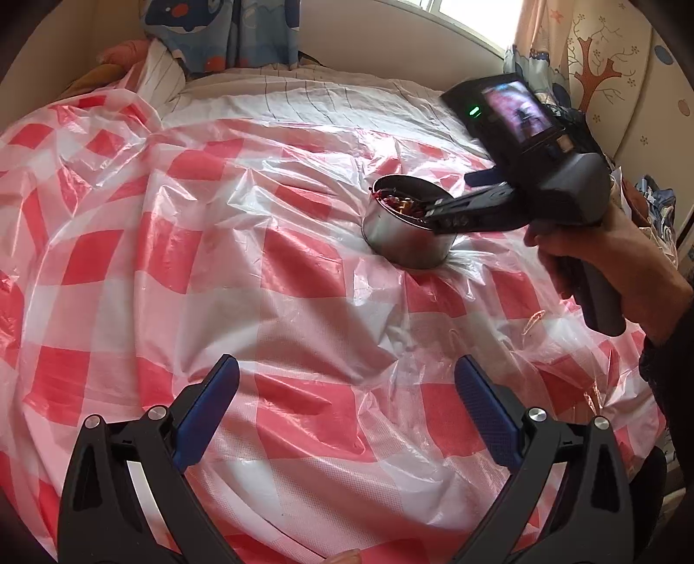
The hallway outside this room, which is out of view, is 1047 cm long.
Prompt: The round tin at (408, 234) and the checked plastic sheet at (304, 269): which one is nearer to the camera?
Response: The checked plastic sheet is closest.

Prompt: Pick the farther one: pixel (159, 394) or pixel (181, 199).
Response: Probably pixel (181, 199).

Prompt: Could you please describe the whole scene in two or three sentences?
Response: A shiny red and white checked plastic sheet covers most of a broad surface, with striped fabric, curtains and part of a window behind it. A hand on the right holds a dark gripper device with a small lit screen, its jaws at a round metal container with reddish items inside. The two jaws of another gripper, with dark blue pads, show at the bottom of the view.

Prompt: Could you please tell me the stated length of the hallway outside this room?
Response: 1047 cm

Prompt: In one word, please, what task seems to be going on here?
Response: Grasping

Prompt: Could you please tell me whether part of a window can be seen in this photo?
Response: Yes, at the top.

